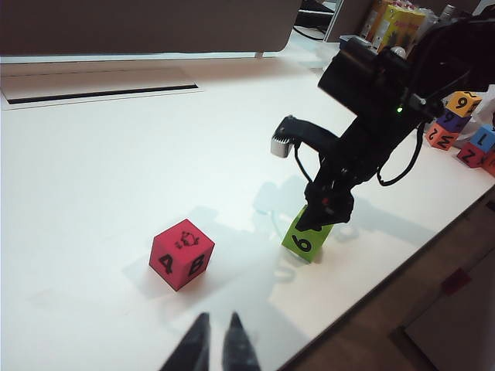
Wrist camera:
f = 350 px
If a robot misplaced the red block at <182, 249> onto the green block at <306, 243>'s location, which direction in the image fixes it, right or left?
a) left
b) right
a
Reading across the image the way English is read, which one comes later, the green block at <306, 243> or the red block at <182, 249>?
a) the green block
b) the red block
a
